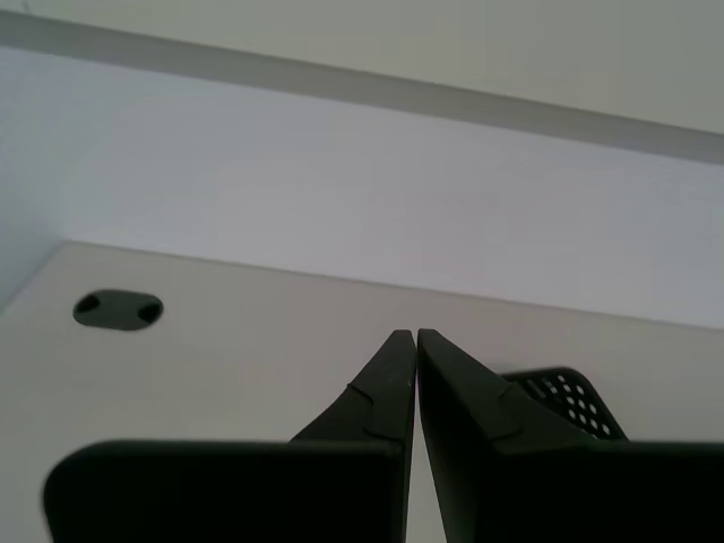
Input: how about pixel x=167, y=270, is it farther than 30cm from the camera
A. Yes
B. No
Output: A
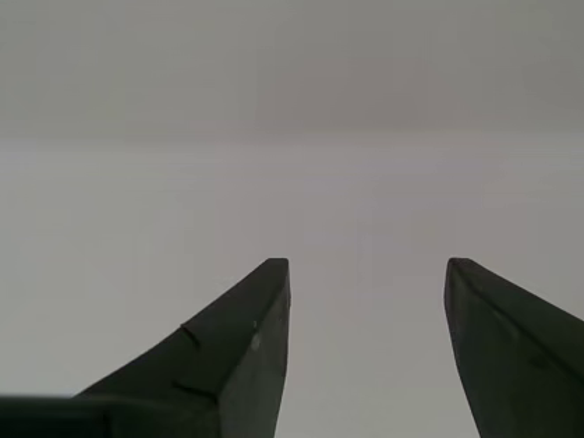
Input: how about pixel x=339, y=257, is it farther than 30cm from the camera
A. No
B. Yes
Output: A
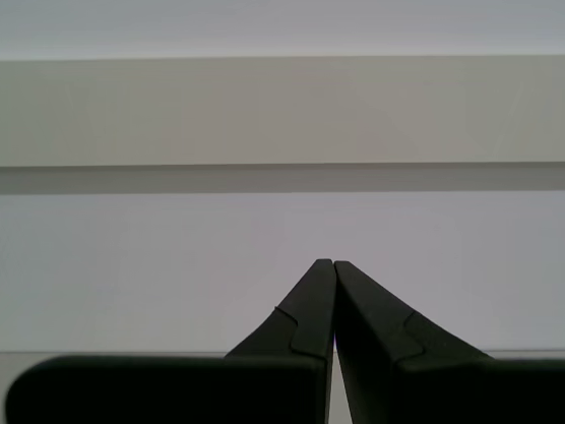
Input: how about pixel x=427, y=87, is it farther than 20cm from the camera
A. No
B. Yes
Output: B
